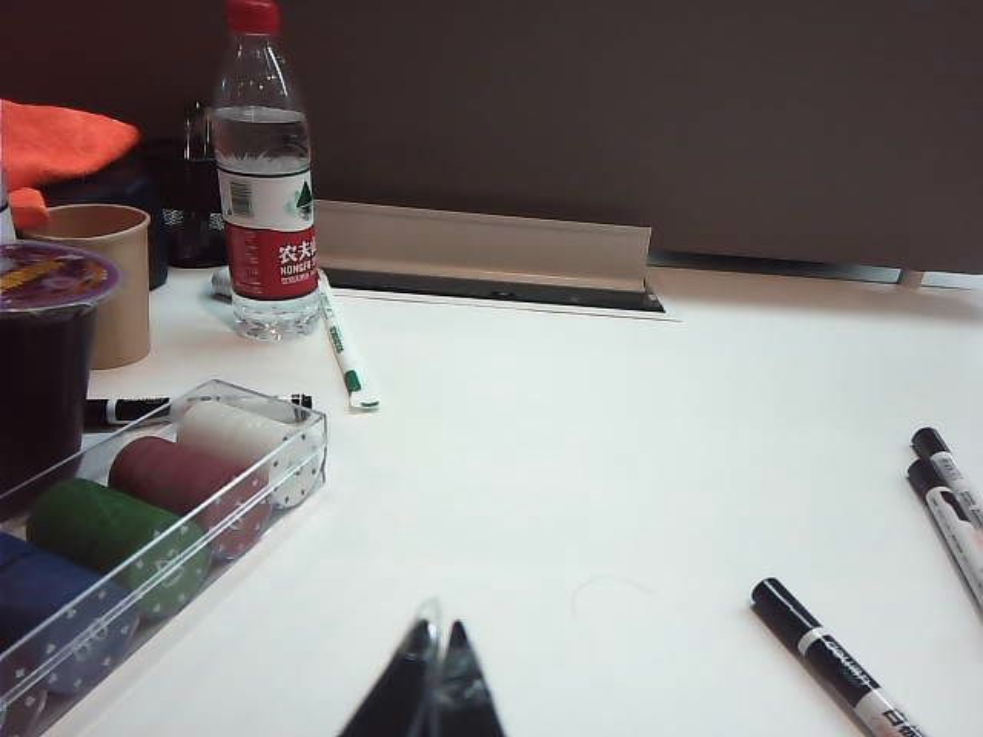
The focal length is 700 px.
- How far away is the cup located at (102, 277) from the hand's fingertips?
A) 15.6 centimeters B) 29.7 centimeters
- B
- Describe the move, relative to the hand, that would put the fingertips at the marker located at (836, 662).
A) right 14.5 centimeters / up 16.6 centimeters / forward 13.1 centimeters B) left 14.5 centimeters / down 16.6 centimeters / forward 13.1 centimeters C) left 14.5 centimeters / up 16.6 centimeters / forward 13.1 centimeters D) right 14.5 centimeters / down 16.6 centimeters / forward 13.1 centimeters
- D
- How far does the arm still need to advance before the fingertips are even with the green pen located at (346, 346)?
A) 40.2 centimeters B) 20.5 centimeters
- A
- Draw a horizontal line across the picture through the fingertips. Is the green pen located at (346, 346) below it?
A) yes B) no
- B
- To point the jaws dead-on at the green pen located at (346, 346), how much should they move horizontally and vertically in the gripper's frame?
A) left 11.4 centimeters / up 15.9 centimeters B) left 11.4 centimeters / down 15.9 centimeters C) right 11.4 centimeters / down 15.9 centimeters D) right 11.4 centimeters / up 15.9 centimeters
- B
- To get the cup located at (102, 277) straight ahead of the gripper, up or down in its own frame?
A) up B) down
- B
